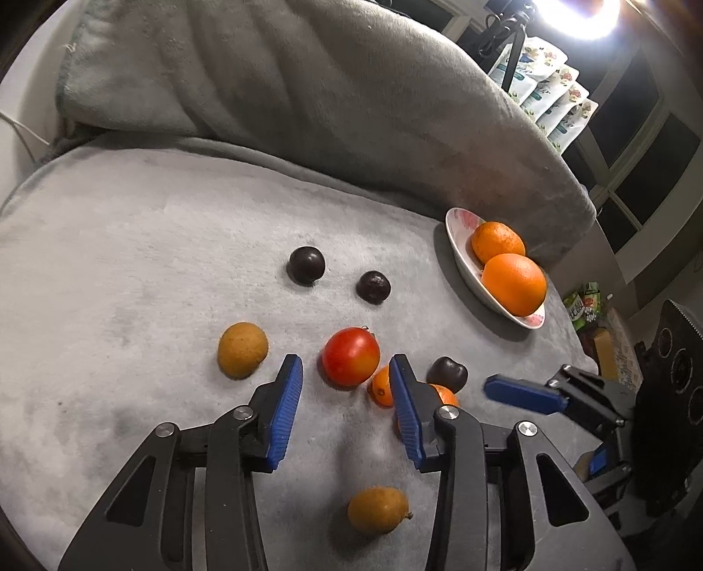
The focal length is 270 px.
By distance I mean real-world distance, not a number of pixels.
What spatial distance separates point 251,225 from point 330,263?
65mm

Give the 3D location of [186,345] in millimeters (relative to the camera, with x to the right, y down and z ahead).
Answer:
(-82, 28, 119)

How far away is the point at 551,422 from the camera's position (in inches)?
8.03

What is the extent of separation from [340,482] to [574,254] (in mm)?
708

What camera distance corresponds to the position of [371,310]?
19.0 cm

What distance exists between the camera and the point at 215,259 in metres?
0.156

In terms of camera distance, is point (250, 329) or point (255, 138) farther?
point (255, 138)

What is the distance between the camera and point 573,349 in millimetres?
336

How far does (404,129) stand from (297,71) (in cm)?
11.3

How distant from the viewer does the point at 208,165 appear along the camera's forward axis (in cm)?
20.1

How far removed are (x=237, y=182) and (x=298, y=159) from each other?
75 mm

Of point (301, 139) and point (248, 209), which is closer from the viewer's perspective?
point (248, 209)

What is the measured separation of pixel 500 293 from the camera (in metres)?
0.238

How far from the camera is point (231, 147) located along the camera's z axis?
216 millimetres

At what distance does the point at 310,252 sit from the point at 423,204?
20.7cm

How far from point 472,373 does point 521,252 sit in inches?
6.72

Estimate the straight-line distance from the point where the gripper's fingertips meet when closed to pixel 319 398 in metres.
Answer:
0.027

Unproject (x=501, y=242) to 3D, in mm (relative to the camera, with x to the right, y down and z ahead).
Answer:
(176, -56, 268)

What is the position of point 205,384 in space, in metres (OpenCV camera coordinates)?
(-0.068, 0.045, 0.113)

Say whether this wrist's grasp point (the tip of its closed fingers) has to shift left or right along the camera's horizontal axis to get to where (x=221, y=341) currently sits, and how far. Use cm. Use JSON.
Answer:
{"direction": "left", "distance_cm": 5.9}

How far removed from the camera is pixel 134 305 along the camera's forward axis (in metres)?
0.114

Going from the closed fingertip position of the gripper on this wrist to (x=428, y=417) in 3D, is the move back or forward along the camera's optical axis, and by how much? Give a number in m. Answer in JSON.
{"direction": "back", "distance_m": 0.055}

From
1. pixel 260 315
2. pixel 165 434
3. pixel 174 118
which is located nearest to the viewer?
pixel 165 434

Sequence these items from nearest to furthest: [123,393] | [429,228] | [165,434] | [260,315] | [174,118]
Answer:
[165,434] < [123,393] < [260,315] < [174,118] < [429,228]

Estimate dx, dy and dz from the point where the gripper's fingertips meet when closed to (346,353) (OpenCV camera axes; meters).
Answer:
(0.000, -0.004, 0.002)

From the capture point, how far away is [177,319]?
0.406 ft

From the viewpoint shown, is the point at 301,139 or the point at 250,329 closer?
the point at 250,329
